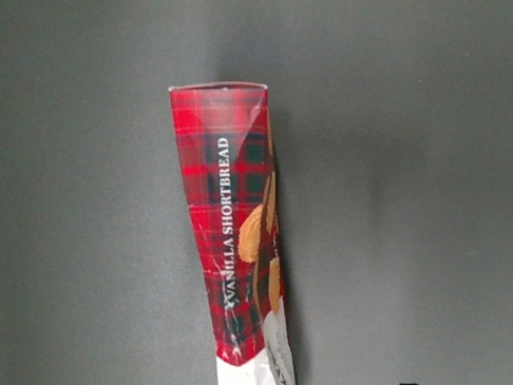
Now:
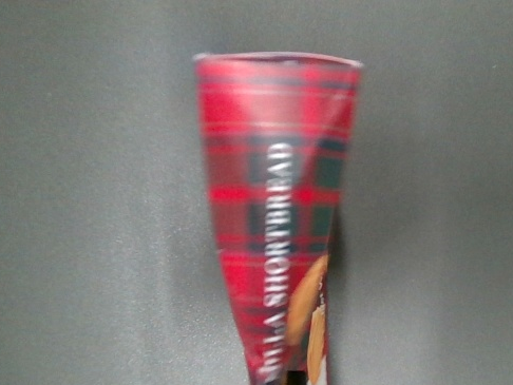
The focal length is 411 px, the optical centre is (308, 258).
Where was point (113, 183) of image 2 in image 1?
[132, 167]
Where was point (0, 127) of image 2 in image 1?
[49, 125]
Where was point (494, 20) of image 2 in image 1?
[418, 46]
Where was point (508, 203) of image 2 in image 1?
[432, 184]
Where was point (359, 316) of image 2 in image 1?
[318, 270]
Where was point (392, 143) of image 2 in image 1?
[342, 138]
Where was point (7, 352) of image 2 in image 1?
[53, 295]
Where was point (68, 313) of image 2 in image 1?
[98, 266]
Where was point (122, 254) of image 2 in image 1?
[139, 221]
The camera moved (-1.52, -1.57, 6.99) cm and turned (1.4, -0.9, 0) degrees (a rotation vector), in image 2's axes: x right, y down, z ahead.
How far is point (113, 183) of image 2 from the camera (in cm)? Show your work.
Same point in image 1: (132, 167)
Lens distortion: small
Corrected for the turn = (132, 167) rotated by (-1.4, 0.9, 0) degrees = (140, 178)
Disparity in x = 140 - 113 = 27 px
Pixels from centre = 140 - 308 = -168 px
Depth = (focal length * move right - pixels from centre * move ahead) / disparity = (411 * (-1.52) - (-168) * 6.99) / 27 = (-624.72 - (-1174.32)) / 27 = 549.6 / 27 = 20.4 cm
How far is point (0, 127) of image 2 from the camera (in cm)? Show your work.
Same point in image 1: (49, 125)
Lens distortion: small
Corrected for the turn = (49, 125) rotated by (-1.4, 0.9, 0) degrees = (60, 137)
Disparity in x = 60 - 0 = 60 px
Pixels from centre = 60 - 308 = -248 px
Depth = (focal length * move right - pixels from centre * move ahead) / disparity = (411 * (-1.52) - (-248) * 6.99) / 60 = (-624.72 - (-1733.52)) / 60 = 1108.8 / 60 = 18.5 cm
